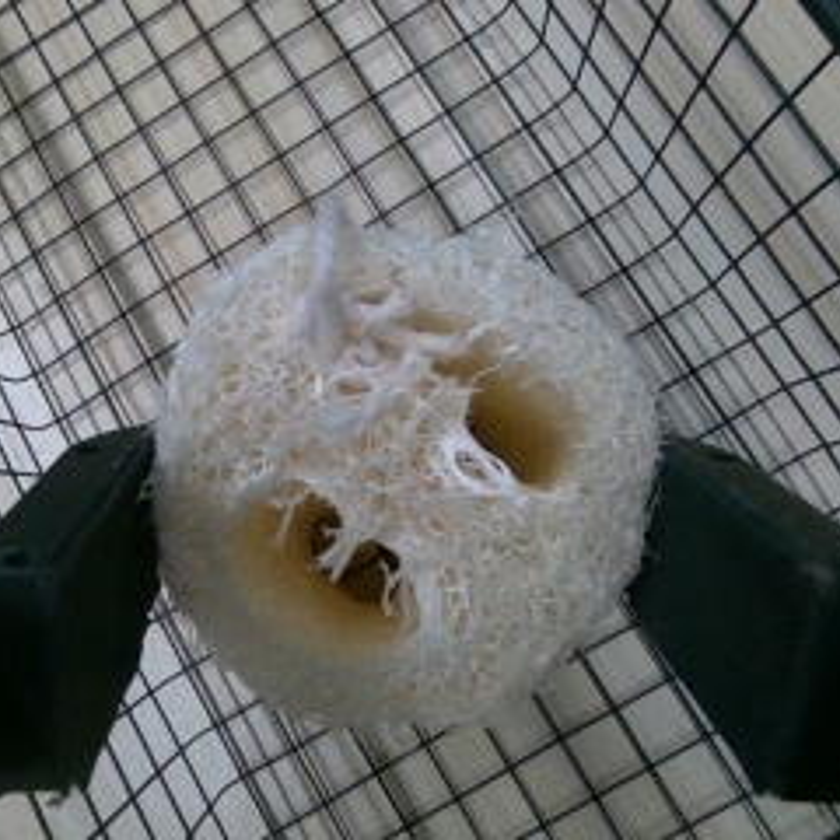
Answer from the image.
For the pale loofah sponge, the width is 2.1 in.
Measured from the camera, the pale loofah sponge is 3.0 in away.
